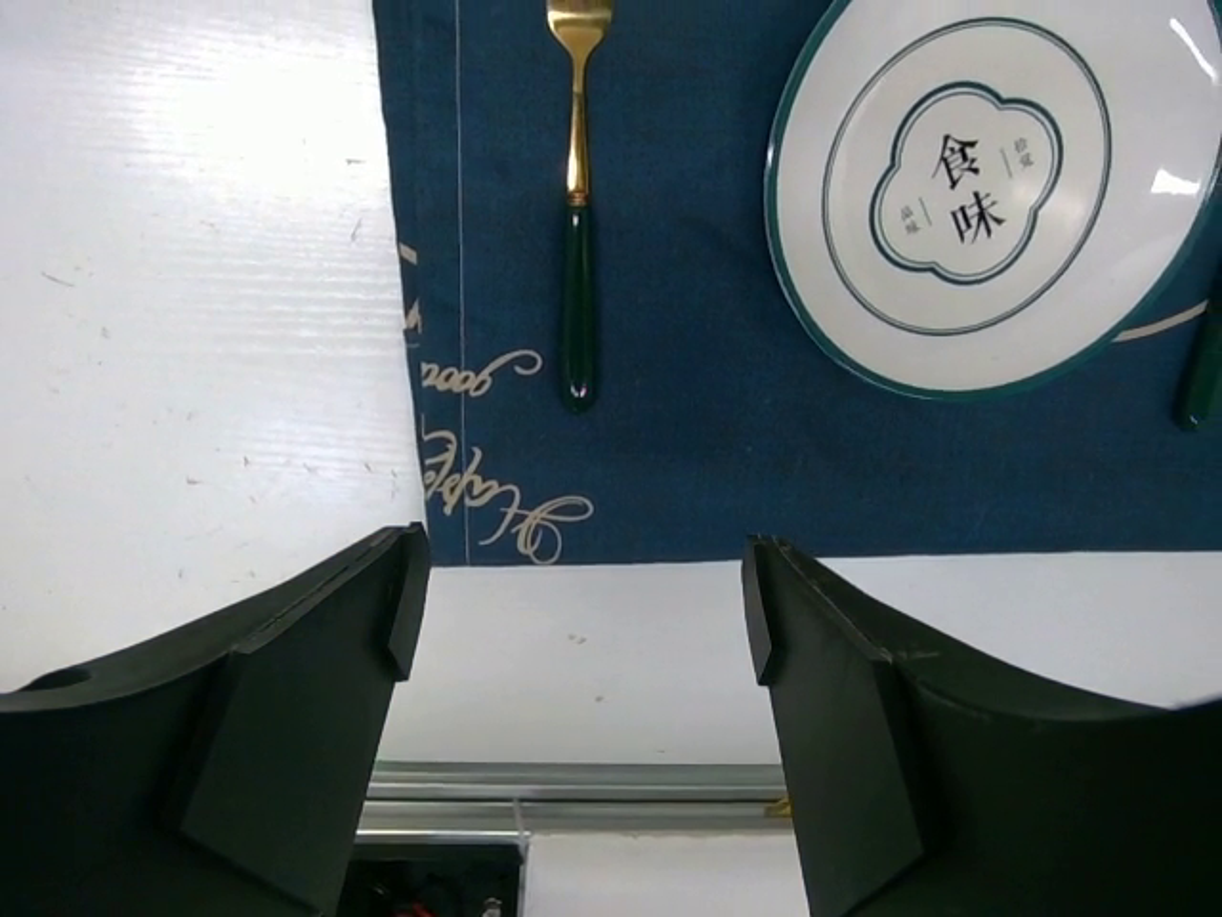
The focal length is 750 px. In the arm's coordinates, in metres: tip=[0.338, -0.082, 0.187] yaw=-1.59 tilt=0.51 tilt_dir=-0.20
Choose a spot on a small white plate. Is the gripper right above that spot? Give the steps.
Small white plate: at (990, 182)
Going straight down, the gripper lands at: (559, 351)
Error right in the image ≈ 0.171 m
Error up in the image ≈ 0.065 m
Image right, in the arm's axes = (cos(yaw), sin(yaw)) = (cos(-1.59), sin(-1.59)) = (-0.019, -1.000)
Image up, in the arm's axes = (-sin(yaw), cos(yaw)) = (1.000, -0.019)
Move = error right · image right + error up · image up = 0.171 · (-0.019, -1.000) + 0.065 · (1.000, -0.019) = (0.062, -0.172) m
Goal = tip + move = (0.338, -0.082) + (0.062, -0.172) = (0.400, -0.254) m
Distance to move = √(0.062² + (-0.172)²) = 0.183 m
Lined up (within 0.02 m)? 0.183 ≥ 0.02, so no
